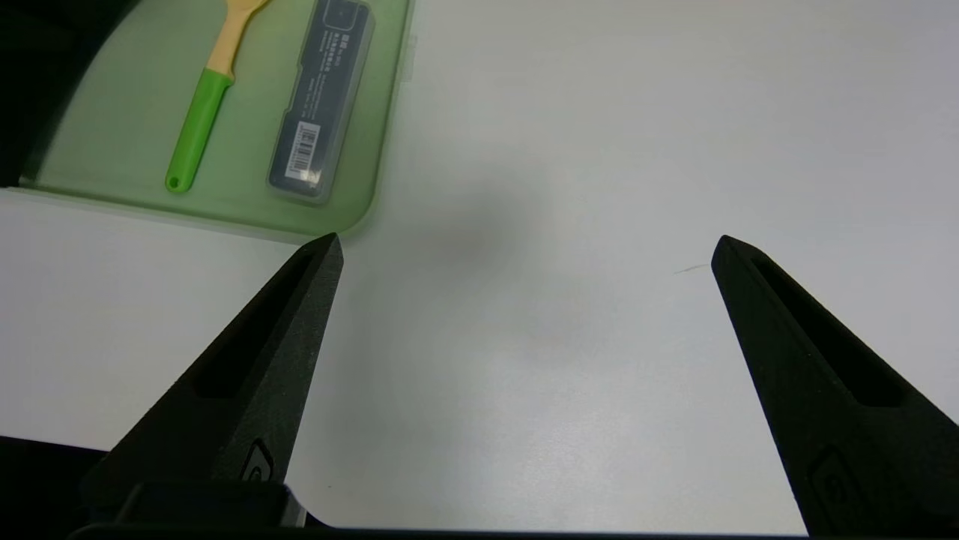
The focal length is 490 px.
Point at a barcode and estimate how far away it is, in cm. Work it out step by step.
Location: (308, 130)
Opposite edges: (301, 179), (311, 124)
Apparent size = sqrt((311 - 301)^2 + (179 - 124)^2) = 56 px
Actual size ≈ 3.3 cm
Depth = focal length * actual size / apparent size = 490 * 3.3 / 56 = 28.9 cm
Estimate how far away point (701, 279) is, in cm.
30.3
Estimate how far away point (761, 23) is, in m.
0.32
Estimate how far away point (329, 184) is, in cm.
29.2
